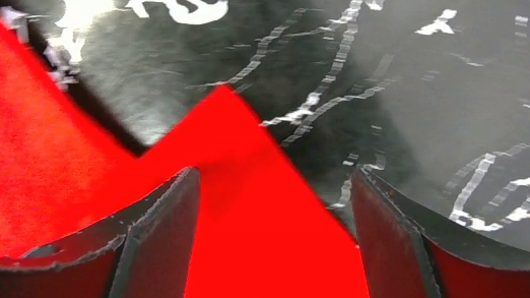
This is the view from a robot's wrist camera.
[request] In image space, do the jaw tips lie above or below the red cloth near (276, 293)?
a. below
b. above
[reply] b
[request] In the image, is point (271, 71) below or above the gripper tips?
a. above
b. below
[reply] a
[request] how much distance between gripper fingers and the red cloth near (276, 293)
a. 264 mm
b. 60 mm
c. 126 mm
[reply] b
